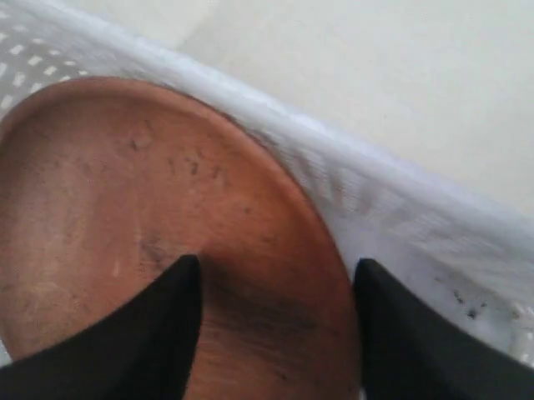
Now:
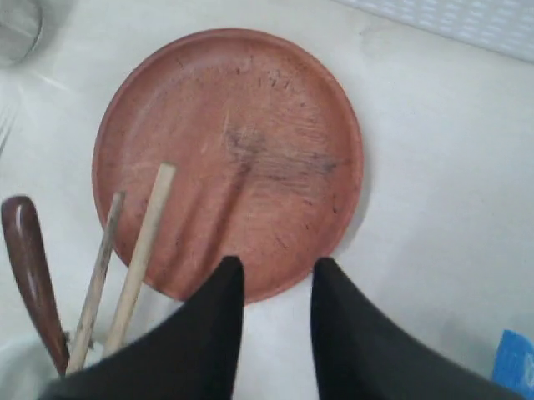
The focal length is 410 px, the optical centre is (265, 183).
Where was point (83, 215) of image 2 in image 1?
out of view
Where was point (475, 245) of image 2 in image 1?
out of view
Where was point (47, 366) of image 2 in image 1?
out of view
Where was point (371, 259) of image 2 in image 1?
out of view
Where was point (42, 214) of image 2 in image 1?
out of view
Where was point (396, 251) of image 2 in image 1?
out of view
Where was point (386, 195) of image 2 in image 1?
out of view
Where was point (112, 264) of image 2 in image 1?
out of view
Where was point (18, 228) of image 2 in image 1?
out of view
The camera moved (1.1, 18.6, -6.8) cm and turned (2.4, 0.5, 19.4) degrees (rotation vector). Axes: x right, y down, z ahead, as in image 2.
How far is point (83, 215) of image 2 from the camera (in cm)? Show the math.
Match in image 1: out of view, so can't triangulate
Depth ≈ 25.3 cm
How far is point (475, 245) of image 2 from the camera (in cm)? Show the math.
Match in image 1: out of view, so can't triangulate
Depth ≈ 19.4 cm
